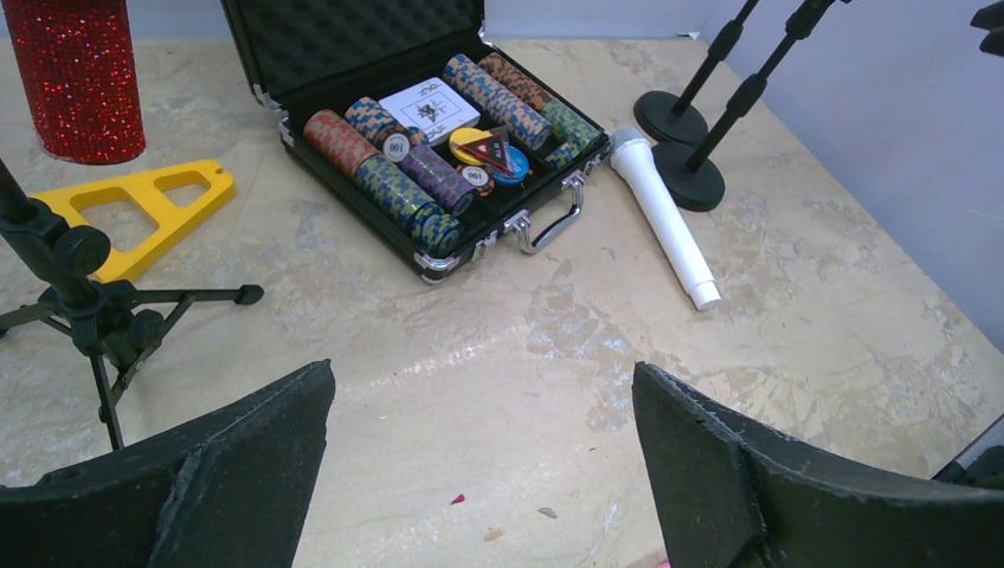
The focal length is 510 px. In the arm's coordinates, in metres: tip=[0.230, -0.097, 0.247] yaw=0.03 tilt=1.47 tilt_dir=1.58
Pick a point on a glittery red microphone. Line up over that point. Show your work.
Glittery red microphone: at (71, 38)
Going straight down, the gripper lands at: (391, 529)
Error right in the picture ≈ -0.166 m
Error up in the picture ≈ 0.128 m
Picture right, in the arm's axes = (cos(yaw), sin(yaw)) = (cos(0.03), sin(0.03)) = (1.000, 0.030)
Picture up, in the arm's axes = (-sin(yaw), cos(yaw)) = (-0.030, 1.000)
Move = error right × picture right + error up × picture up = -0.166 × (1.000, 0.030) + 0.128 × (-0.030, 1.000) = (-0.170, 0.123) m
Goal = tip + move = (0.230, -0.097) + (-0.170, 0.123) = (0.060, 0.026) m
Length of the move = √((-0.170)² + 0.123²) = 0.210 m
Already lined up (within 0.02 m)? 0.210 ≥ 0.02, so no
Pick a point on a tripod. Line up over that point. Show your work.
Tripod: at (116, 334)
Going straight down, the gripper lands at: (391, 529)
Error right in the picture ≈ -0.169 m
Error up in the picture ≈ 0.074 m
Picture right, in the arm's axes = (cos(yaw), sin(yaw)) = (cos(0.03), sin(0.03)) = (1.000, 0.030)
Picture up, in the arm's axes = (-sin(yaw), cos(yaw)) = (-0.030, 1.000)
Move = error right × picture right + error up × picture up = -0.169 × (1.000, 0.030) + 0.074 × (-0.030, 1.000) = (-0.171, 0.069) m
Goal = tip + move = (0.230, -0.097) + (-0.171, 0.069) = (0.059, -0.028) m
Length of the move = √((-0.171)² + 0.069²) = 0.184 m
Already lined up (within 0.02 m)? 0.184 ≥ 0.02, so no
